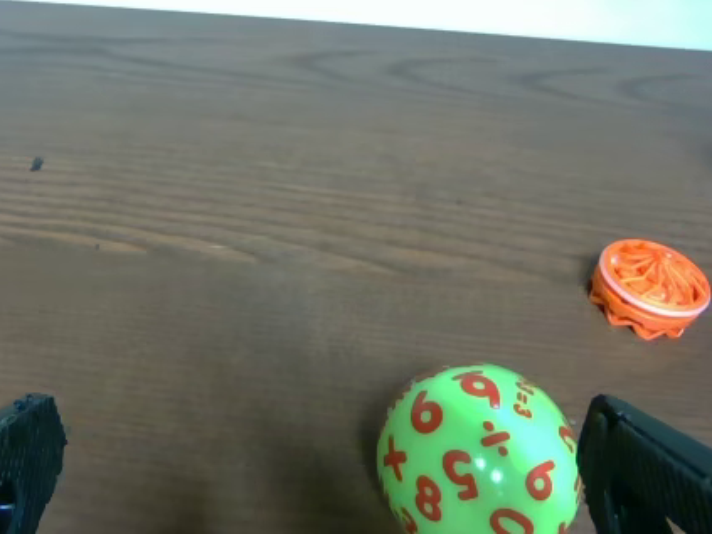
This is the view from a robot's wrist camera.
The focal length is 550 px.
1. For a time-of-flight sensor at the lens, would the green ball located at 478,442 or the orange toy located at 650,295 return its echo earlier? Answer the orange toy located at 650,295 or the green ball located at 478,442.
The green ball.
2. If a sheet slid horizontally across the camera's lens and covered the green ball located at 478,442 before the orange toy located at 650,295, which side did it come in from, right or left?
Left.
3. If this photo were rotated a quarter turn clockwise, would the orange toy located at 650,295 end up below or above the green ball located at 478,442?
Below.
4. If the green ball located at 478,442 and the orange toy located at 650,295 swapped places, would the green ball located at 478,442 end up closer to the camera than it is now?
No.
